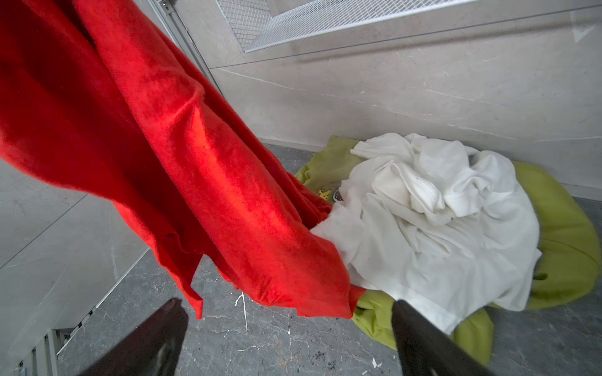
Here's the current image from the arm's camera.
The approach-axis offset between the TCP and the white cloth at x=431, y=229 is 14 centimeters.
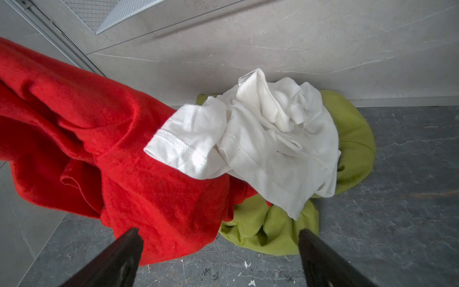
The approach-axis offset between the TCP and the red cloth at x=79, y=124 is 6 centimeters.
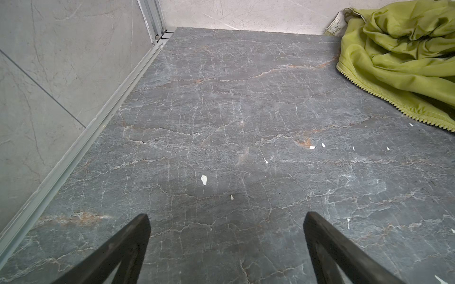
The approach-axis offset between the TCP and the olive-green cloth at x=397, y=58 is 19 centimeters.
